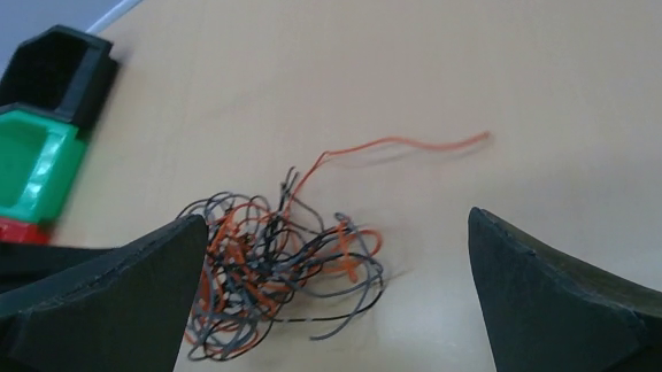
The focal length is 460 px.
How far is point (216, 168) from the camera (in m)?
0.393
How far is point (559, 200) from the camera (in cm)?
22.2
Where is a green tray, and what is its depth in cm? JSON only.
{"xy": [18, 146], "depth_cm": 63.3}
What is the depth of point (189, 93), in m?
0.469
